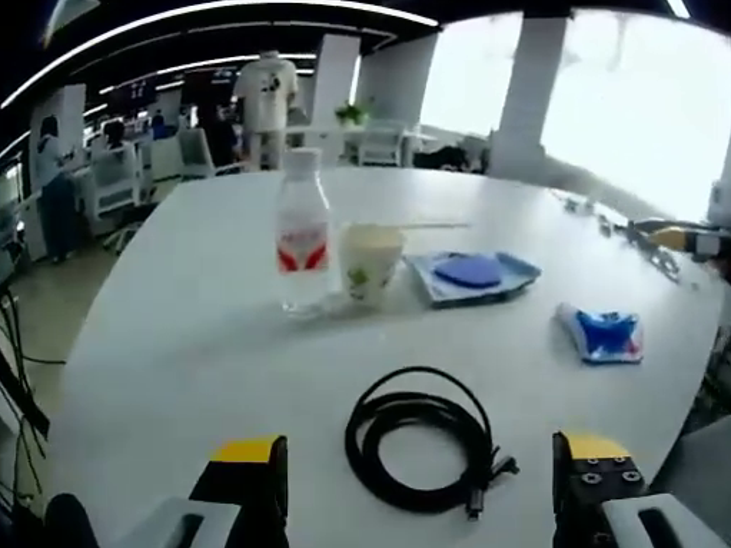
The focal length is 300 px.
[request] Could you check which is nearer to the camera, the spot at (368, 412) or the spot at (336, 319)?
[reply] Looking at the spot at (368, 412) and the spot at (336, 319), the camera sits closer to the spot at (368, 412).
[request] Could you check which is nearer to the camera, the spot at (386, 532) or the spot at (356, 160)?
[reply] Looking at the spot at (386, 532) and the spot at (356, 160), the camera sits closer to the spot at (386, 532).
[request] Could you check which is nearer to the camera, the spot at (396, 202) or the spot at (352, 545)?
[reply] Looking at the spot at (396, 202) and the spot at (352, 545), the camera sits closer to the spot at (352, 545).
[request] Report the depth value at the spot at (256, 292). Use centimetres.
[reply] The spot at (256, 292) sits 37.2 centimetres from the camera.
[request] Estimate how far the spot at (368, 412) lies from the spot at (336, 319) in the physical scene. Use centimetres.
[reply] The actual distance between the spot at (336, 319) and the spot at (368, 412) is close to 12.9 centimetres.
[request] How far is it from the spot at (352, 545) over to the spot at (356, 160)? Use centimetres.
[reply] The spot at (356, 160) lies at a distance from the spot at (352, 545) of about 348.1 centimetres.
